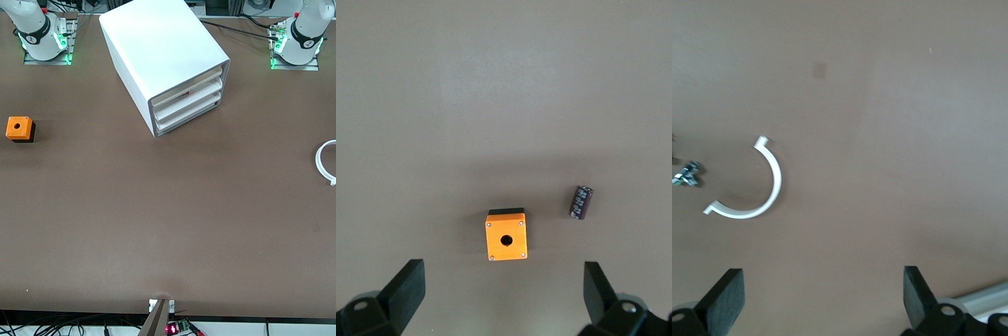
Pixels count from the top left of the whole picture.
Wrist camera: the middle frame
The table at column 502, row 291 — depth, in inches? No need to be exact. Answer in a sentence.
The table at column 502, row 291 has a depth from the camera of 23 inches.
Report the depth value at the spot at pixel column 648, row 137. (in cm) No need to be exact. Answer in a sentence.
The spot at pixel column 648, row 137 is at a depth of 50 centimeters.
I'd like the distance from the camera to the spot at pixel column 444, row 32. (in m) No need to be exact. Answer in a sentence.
Relative to the camera, the spot at pixel column 444, row 32 sits at a depth of 0.48 meters.
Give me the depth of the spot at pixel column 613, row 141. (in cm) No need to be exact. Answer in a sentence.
Looking through the camera, the spot at pixel column 613, row 141 is about 51 centimeters away.
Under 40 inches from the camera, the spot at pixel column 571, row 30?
Yes.
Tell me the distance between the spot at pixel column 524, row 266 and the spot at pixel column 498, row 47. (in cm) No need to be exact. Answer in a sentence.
Going straight from the spot at pixel column 524, row 266 to the spot at pixel column 498, row 47 covers 43 centimeters.
